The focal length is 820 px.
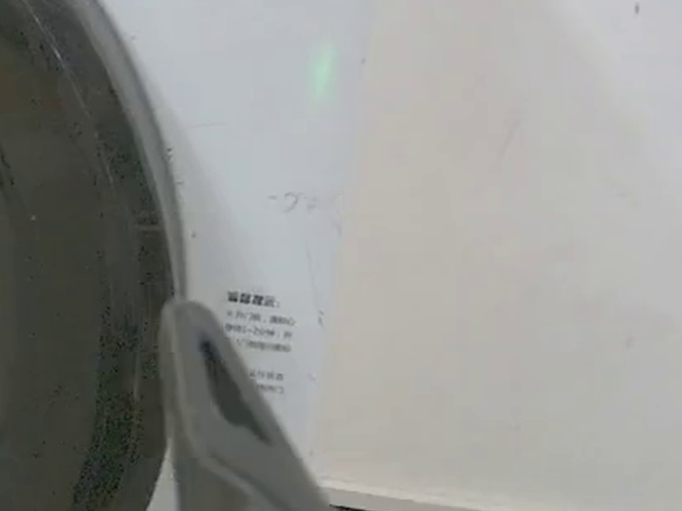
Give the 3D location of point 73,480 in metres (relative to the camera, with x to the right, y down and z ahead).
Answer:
(-0.112, 0.099, 0.338)

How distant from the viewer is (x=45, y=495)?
0.34 m

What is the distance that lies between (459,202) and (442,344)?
0.15m

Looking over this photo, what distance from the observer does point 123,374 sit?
12.54 inches

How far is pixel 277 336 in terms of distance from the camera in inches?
14.31

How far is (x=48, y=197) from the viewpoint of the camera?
0.999 feet

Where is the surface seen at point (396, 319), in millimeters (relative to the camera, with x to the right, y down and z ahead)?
(54, 69, 926)

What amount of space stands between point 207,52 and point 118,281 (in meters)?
0.10

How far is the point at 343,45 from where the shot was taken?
32.7cm

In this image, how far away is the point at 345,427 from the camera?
961 millimetres

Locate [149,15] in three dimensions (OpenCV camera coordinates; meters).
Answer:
(-0.073, -0.095, 0.319)

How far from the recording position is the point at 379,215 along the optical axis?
0.89 meters

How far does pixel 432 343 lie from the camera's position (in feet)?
3.07

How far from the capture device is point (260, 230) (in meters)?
0.35

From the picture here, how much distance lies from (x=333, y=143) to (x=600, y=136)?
59.3cm

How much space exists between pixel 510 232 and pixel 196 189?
1.976ft

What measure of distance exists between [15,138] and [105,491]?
0.508ft

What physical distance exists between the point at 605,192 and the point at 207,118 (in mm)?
635
